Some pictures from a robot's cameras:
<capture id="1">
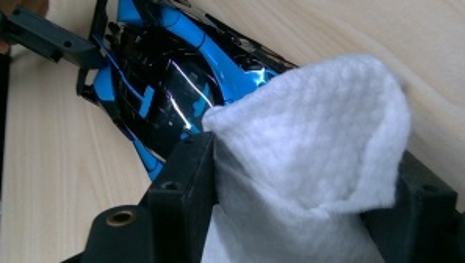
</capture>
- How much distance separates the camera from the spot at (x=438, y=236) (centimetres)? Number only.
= 6.4
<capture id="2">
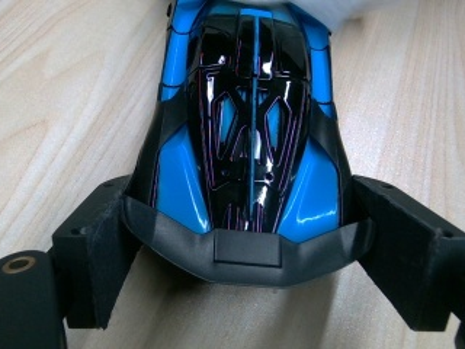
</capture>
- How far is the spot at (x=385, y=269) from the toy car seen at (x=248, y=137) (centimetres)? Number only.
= 4.7
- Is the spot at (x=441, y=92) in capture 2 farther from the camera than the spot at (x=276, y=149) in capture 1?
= yep
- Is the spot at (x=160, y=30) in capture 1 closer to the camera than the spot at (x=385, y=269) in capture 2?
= nope
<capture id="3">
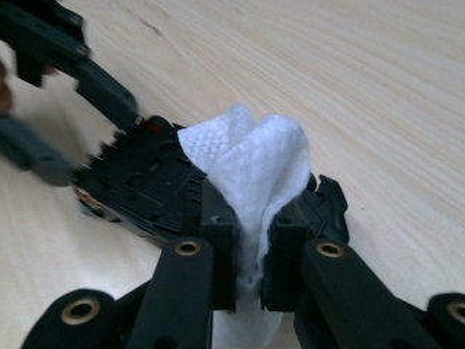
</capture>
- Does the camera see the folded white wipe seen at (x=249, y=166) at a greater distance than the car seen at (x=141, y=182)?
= nope
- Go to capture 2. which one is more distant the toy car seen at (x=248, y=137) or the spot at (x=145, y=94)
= spot at (x=145, y=94)
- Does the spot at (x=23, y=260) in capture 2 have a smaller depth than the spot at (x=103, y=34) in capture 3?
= yep
